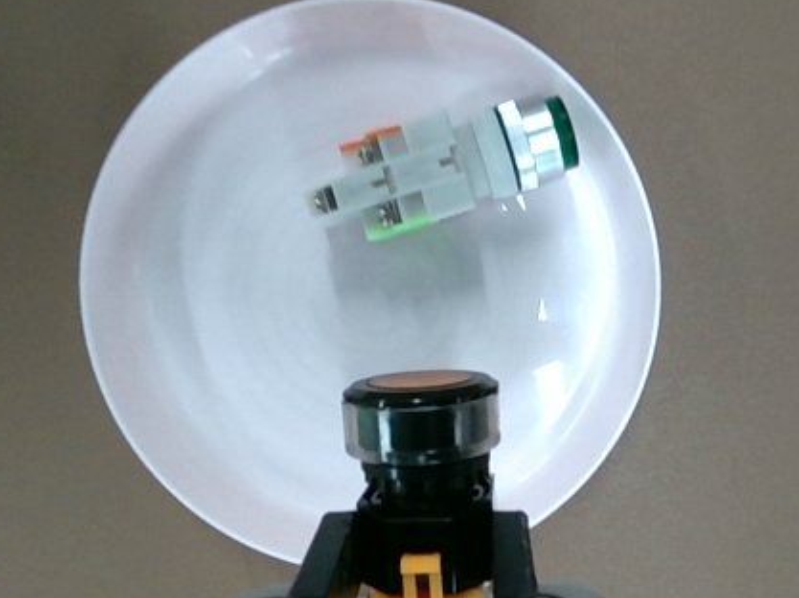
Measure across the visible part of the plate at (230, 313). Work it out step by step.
True size ~ 18.2 cm
Opposite edges: (84, 314), (651, 224)
Size in pixels = sqrt((651 - 84)**2 + (314 - 224)**2) = 574 px
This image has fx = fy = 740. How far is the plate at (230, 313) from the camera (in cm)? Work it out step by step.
Distance = focal length * true size / size in pixels = 740 * 18.2 / 574 = 23.5 cm
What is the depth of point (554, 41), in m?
0.245
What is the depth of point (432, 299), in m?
0.250
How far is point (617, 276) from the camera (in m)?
0.242
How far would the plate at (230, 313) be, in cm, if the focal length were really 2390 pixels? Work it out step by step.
Distance = focal length * true size / size in pixels = 2390 * 18.2 / 574 = 75.8 cm
